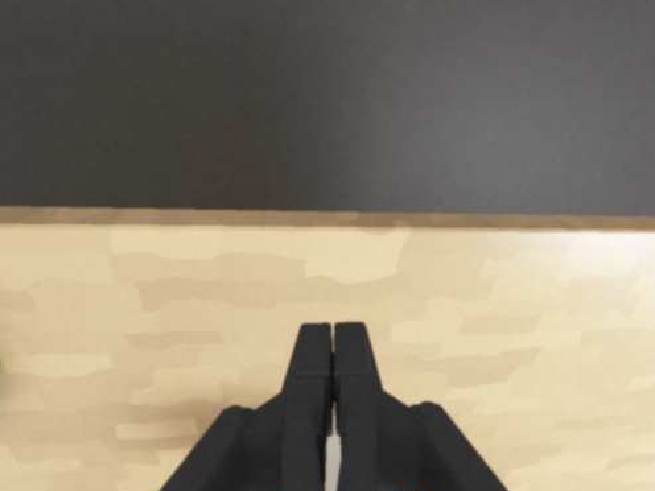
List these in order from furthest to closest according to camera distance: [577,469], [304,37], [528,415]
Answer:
1. [304,37]
2. [577,469]
3. [528,415]

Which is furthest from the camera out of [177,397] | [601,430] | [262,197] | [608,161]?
[608,161]

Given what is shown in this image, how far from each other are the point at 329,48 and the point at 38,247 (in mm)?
713

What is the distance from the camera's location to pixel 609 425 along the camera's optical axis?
389 mm

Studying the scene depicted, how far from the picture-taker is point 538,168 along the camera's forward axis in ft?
3.173

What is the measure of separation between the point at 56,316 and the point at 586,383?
1.455 feet

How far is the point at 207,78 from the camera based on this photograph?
773mm

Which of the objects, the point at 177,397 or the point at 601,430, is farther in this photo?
the point at 601,430

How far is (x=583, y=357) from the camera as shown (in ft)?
1.088

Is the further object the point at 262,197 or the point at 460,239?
the point at 262,197

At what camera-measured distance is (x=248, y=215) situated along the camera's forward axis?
248 millimetres

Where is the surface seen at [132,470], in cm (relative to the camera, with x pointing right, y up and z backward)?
(-16.9, -19.6, -32.4)

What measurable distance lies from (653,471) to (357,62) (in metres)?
0.820

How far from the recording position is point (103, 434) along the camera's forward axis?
0.299m

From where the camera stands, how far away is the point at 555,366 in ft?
1.091

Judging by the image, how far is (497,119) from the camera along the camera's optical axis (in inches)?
35.14

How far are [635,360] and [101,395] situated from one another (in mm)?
461

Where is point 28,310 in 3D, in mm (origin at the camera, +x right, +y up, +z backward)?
(-192, -42, -239)

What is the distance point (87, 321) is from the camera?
0.248m

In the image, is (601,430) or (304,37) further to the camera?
(304,37)

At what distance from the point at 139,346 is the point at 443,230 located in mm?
227

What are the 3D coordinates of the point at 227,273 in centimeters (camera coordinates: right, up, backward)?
(-6.6, -1.9, -24.5)

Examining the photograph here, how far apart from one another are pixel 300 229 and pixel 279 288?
0.153ft
